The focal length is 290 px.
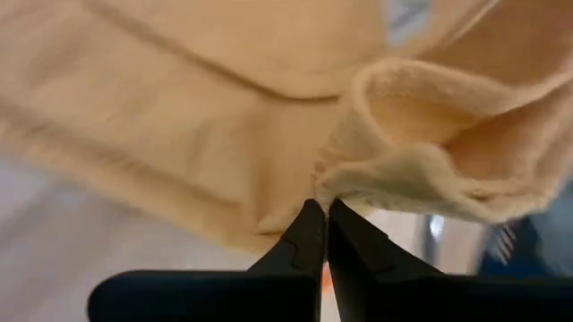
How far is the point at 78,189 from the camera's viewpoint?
0.415 ft

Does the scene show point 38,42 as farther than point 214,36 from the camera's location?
No

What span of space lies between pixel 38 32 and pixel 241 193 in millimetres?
116

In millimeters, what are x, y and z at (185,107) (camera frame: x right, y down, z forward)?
(-55, -30, 153)

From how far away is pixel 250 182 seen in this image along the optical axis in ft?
0.555

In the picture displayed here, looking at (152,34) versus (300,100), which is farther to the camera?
(300,100)

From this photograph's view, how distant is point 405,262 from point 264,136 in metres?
0.129

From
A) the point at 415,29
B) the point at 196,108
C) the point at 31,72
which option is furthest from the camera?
the point at 415,29

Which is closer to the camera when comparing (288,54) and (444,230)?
(288,54)

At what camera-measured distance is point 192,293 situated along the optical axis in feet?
0.115

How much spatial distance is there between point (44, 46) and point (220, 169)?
0.094m

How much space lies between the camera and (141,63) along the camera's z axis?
0.471ft

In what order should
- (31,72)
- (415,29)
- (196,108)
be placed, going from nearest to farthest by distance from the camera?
(31,72) < (196,108) < (415,29)

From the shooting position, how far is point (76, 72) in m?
0.129

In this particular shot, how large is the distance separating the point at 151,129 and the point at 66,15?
0.060 meters

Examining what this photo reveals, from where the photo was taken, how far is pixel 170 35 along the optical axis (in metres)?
0.149

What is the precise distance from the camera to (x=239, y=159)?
16.7 cm

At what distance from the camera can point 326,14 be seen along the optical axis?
0.206 metres

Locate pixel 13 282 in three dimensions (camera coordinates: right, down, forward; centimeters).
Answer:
(-10.9, 4.7, 11.4)

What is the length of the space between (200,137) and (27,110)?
0.236 ft

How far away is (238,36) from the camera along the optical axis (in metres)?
0.171

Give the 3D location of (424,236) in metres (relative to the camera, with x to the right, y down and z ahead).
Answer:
(0.120, 0.064, 0.255)
